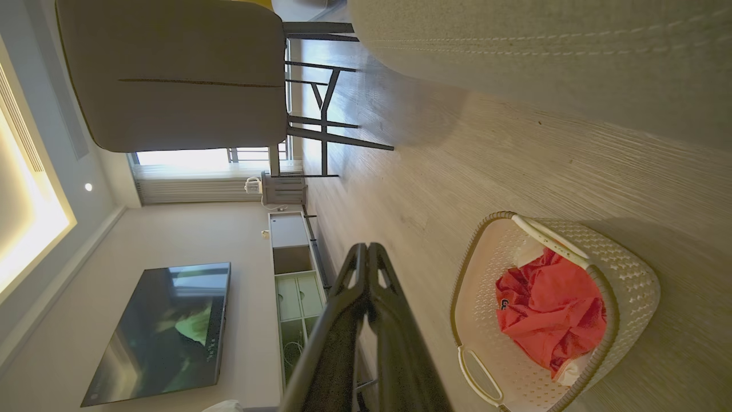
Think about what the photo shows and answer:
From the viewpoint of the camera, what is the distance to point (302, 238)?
2555 mm

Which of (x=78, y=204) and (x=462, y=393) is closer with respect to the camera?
(x=462, y=393)

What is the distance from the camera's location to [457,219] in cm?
75.7

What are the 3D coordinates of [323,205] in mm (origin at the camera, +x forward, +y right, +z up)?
(2598, -384, -17)

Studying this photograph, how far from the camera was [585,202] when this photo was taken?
44.2cm

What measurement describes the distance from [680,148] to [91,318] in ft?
11.02

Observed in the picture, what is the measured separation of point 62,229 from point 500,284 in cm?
378.0

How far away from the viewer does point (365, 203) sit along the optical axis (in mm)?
1481

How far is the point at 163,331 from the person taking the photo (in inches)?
82.10

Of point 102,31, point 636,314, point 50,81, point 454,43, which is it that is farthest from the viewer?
point 50,81

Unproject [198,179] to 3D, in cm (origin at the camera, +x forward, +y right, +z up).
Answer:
(357.8, -213.2, 30.7)

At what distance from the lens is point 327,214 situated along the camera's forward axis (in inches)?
96.86

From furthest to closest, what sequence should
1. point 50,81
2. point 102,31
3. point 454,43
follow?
point 50,81 → point 102,31 → point 454,43

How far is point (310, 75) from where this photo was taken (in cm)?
232.5

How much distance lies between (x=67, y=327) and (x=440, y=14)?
3232 millimetres

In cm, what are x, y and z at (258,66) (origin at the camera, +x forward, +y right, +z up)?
(85.5, -32.7, 42.1)

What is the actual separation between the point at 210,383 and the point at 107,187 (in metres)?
2.96

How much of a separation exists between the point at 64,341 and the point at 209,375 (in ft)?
4.02

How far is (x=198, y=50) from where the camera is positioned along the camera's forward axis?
760 mm

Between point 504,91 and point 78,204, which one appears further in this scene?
point 78,204

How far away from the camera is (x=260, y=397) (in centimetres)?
179.5

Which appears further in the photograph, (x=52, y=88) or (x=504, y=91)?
(x=52, y=88)

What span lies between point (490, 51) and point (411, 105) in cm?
79.3
